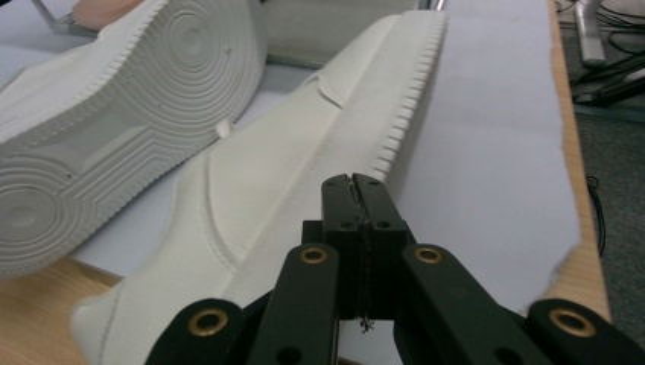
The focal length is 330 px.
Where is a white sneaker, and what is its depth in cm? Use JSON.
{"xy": [113, 110], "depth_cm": 21.0}
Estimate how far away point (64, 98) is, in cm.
19.5
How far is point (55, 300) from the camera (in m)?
0.214
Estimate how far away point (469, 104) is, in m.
0.284
